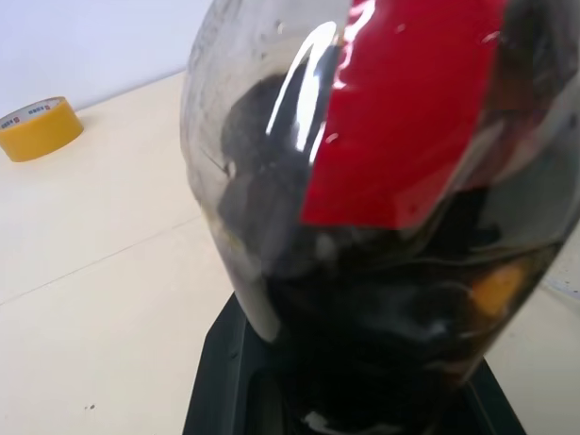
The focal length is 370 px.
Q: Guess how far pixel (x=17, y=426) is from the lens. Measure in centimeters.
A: Somewhere near 15.1 centimeters.
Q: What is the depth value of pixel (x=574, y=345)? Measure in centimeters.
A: 12.6 centimeters from the camera.
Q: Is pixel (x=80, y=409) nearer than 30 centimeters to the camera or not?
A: Yes
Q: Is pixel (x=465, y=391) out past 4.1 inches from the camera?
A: No
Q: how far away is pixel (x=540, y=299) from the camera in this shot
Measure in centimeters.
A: Roughly 14.2 centimeters from the viewpoint.
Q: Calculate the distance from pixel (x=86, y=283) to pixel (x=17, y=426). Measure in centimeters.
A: approx 7.8 centimeters
